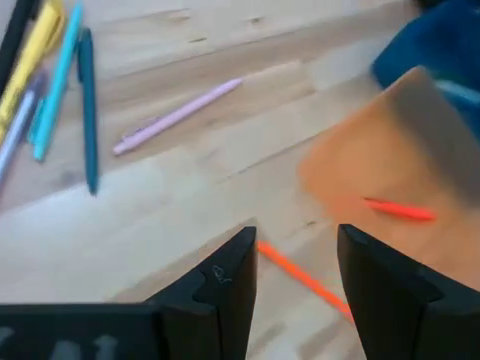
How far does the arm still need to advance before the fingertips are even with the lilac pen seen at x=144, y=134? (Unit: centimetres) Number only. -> 17.3
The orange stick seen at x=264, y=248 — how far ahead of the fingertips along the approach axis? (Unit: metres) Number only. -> 0.158
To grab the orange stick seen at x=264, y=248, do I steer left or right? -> left
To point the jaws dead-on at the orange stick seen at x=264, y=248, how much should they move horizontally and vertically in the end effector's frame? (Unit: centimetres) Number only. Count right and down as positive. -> (-1.2, 10.0)
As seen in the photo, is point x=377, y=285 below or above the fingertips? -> below
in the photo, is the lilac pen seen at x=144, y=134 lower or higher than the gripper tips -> higher
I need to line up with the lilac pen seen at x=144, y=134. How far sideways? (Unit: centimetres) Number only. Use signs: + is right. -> -11.3
